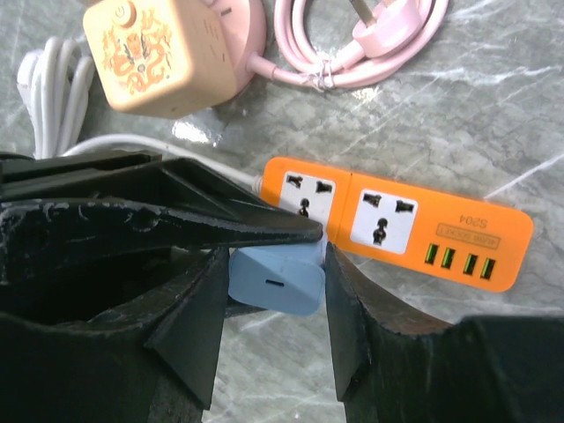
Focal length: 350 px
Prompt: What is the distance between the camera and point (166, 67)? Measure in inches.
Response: Close to 6.8 in.

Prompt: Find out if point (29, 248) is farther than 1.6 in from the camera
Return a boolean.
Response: True

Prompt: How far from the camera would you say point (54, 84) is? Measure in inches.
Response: It's roughly 10.1 in from the lens.

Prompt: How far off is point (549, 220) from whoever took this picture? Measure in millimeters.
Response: Looks like 210 mm.

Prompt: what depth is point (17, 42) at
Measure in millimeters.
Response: That's 308 mm.

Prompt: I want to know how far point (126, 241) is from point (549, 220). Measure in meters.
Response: Just about 0.234 m.

